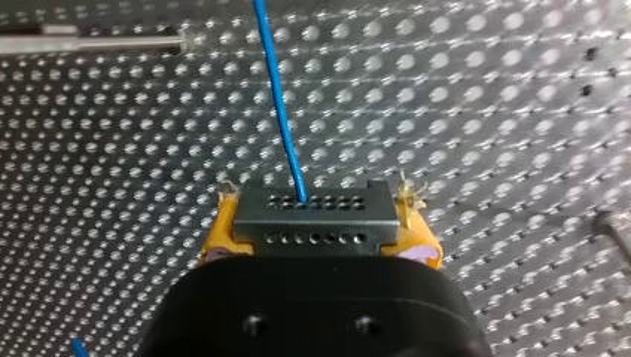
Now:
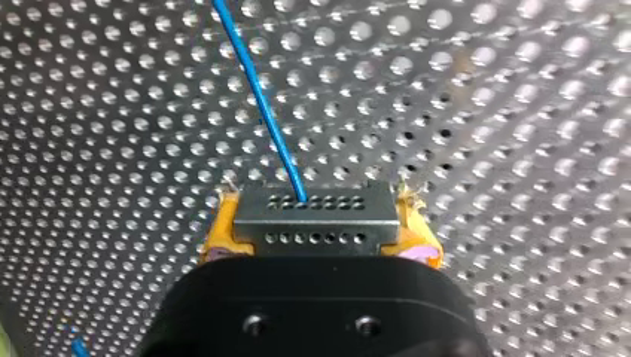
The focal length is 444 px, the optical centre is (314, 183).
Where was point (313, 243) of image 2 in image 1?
moved
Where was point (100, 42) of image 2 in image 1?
[85, 240]
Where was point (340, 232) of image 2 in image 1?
moved
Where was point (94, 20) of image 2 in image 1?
[83, 226]
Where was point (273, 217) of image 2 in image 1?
moved
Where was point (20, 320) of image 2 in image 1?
out of view
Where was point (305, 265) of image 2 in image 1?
on the gripper
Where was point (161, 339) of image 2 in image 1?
on the gripper
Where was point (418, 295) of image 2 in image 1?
on the gripper
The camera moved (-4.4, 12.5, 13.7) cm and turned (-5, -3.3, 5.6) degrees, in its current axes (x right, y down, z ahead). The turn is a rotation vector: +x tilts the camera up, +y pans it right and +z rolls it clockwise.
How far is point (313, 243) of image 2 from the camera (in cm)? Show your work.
Same point in image 1: it moved, so can't triangulate
Estimated depth ~ 11.9 cm
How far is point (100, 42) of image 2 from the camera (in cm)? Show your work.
Same point in image 1: (85, 240)
Lens distortion: small
Corrected for the turn = (85, 240) rotated by (5, 3.3, -5.6) degrees = (123, 220)
Shift in y = 220 - 42 = 178 px
Pixels from centre = 220 - 183 = 37 px
Depth = (focal length * move down - pixels from centre * move ahead) / shift = (444 * 12.5 - 37 * 13.7) / 178 = (5550 - 506.9) / 178 = 5043.1 / 178 = 28.3 cm
